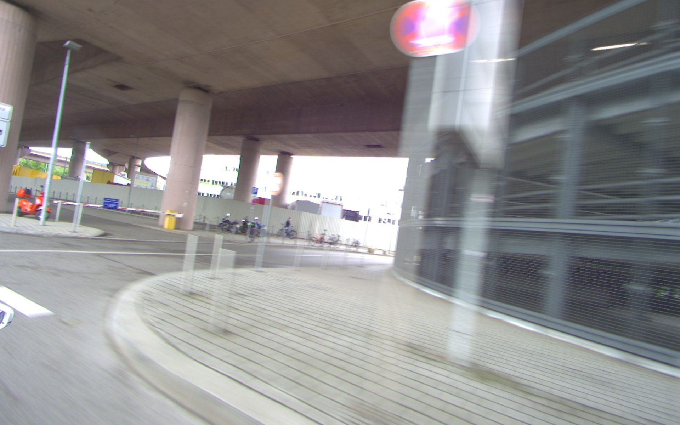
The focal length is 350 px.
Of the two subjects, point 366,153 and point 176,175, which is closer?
point 176,175

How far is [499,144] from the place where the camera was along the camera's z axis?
12.8 feet

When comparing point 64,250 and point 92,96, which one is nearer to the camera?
point 64,250

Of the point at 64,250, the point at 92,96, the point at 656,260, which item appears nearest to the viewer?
the point at 656,260

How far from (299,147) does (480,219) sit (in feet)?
106

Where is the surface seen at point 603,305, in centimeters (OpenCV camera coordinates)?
(1303, 398, 1738)

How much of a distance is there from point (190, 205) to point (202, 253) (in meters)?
9.92

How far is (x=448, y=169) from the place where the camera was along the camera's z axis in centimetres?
1056

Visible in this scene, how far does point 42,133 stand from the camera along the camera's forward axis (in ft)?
229

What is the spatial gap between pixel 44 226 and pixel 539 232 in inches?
636

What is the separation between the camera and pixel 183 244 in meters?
15.9

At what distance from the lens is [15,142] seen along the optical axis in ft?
50.9

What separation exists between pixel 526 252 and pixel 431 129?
6455 mm

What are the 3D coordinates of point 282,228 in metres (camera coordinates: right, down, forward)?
(-5.65, 0.59, 33.63)

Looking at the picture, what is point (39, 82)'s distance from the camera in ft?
93.0

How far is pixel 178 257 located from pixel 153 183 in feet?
114

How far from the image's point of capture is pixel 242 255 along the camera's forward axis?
15190mm

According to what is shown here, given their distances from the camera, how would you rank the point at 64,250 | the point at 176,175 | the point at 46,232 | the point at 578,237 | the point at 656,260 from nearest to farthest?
the point at 656,260 < the point at 578,237 < the point at 64,250 < the point at 46,232 < the point at 176,175

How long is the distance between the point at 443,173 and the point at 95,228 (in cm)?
1579

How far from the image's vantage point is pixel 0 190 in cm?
1510

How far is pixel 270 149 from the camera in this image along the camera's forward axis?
38.4 m

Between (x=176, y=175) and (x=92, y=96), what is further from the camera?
(x=92, y=96)

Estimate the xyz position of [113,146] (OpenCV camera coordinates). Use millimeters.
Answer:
(-37535, -12032, 57615)
